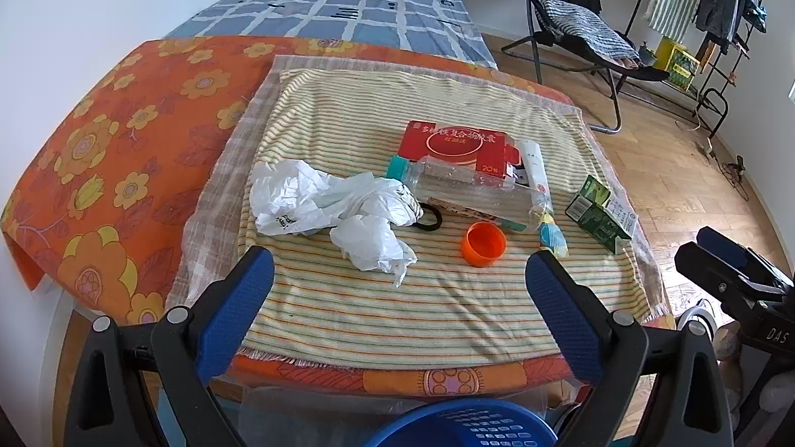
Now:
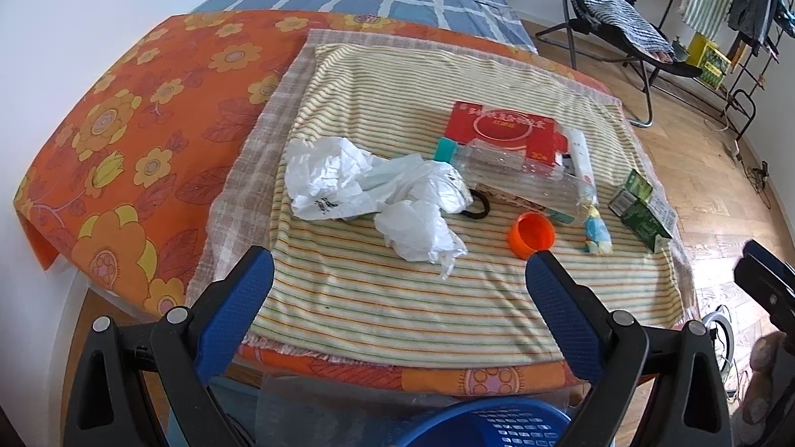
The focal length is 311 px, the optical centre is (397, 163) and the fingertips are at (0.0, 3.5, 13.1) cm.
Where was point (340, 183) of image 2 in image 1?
[298, 201]
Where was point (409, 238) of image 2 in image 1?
[359, 250]
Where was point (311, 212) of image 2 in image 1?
[272, 228]
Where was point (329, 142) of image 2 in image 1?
[288, 165]
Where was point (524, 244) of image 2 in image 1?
[475, 252]
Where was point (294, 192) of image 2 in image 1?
[257, 211]
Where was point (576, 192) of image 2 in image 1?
[528, 201]
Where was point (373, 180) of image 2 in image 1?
[329, 198]
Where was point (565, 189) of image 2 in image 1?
[515, 198]
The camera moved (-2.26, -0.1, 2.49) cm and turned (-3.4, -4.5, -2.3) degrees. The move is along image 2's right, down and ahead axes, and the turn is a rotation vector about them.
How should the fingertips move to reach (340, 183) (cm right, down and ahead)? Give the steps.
Match in image 1: (298, 201)
Lens distortion: too large to triangulate
Estimated depth ≈ 26.0 cm
Right of the camera = (x - centre x) * depth / focal length = (340 - 397) * 26.0 / 311 = -4.8 cm
Down from the camera = (y - centre y) * depth / focal length = (183 - 163) * 26.0 / 311 = 1.7 cm
From the fingertips = (right, down, depth) - fingertips = (-4.8, 1.7, 26.0) - (0.0, 3.5, 13.1) = (-4.8, -1.8, 12.9) cm
Between the fingers? no
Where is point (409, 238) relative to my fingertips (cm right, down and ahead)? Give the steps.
Match in image 1: (359, 250)
Lens distortion: small
With the camera's turn undone = (359, 250) rotated by (3.4, 4.5, 2.3) degrees = (381, 229)
Parallax in x = 381 - 409 = -28 px
Pixels from centre = 381 - 397 = -16 px
Depth = (focal length * move right - pixels from centre * move ahead) / parallax = (311 * (-2.26) - (-16) * 2.49) / (-28) = (-702.86 - (-39.84)) / (-28) = -663.02 / (-28) = 23.7 cm
Right of the camera = (x - centre x) * depth / focal length = (409 - 397) * 23.7 / 311 = 0.9 cm
Down from the camera = (y - centre y) * depth / focal length = (238 - 163) * 23.7 / 311 = 5.7 cm
From the fingertips = (right, down, depth) - fingertips = (0.9, 5.7, 23.7) - (0.0, 3.5, 13.1) = (0.9, 2.2, 10.6) cm
Between the fingers? no
